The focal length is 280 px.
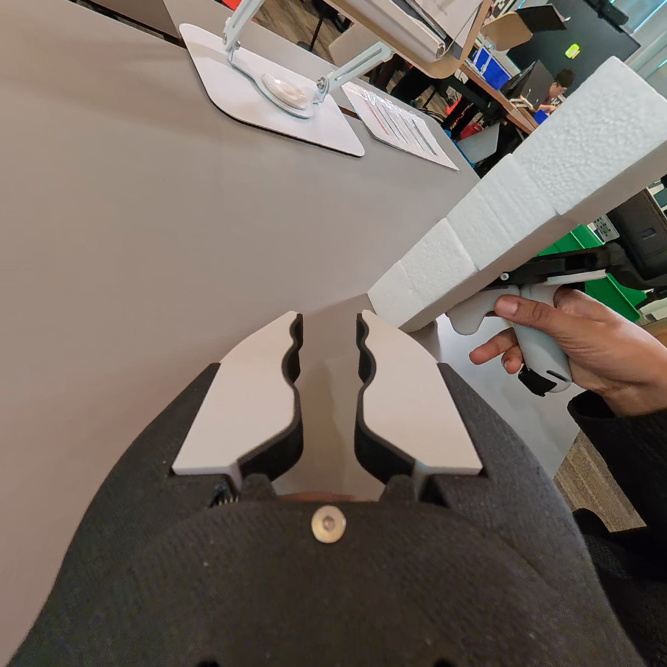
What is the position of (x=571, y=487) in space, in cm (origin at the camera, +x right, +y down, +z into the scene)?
(131.4, 85.2, 154.7)

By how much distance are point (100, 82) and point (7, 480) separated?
294 mm

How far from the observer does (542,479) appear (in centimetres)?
6.1

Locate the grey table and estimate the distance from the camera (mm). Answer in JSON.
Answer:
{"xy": [144, 216], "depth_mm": 192}

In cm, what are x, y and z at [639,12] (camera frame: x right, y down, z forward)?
(473.2, -496.8, 432.9)

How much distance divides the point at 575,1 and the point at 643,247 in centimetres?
703.8

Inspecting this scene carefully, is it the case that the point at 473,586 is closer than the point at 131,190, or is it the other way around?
the point at 473,586

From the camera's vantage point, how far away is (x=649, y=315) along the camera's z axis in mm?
4172

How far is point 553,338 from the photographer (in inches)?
9.02

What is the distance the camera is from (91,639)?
38mm

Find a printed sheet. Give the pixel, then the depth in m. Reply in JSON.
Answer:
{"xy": [397, 122], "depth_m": 0.584}

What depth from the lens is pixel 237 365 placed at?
0.302 ft

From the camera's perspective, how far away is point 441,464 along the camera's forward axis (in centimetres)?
6.4

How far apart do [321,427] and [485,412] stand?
0.13 meters

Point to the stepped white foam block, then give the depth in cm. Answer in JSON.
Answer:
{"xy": [543, 183], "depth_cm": 15.6}

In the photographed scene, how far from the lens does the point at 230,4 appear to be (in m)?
2.00

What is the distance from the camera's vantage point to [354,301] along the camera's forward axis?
0.856 feet

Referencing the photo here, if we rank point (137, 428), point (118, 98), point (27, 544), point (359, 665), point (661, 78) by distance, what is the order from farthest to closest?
point (661, 78), point (118, 98), point (137, 428), point (27, 544), point (359, 665)

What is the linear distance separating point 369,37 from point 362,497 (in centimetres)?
296.0

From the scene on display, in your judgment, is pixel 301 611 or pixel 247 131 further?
pixel 247 131
